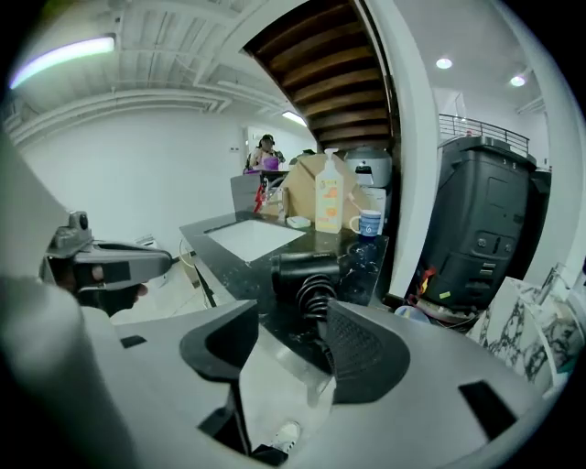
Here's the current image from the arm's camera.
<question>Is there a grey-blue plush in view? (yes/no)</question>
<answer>No.</answer>
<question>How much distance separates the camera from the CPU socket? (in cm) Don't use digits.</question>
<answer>Not in this picture.</answer>
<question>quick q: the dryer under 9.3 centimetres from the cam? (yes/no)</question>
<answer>No.</answer>
